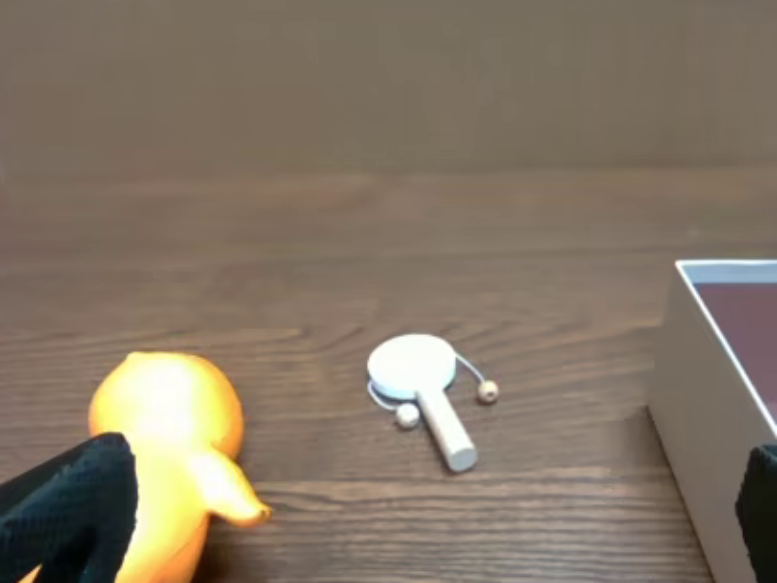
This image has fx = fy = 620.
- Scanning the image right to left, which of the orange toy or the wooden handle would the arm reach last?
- The orange toy
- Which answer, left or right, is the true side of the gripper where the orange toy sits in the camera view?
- Left
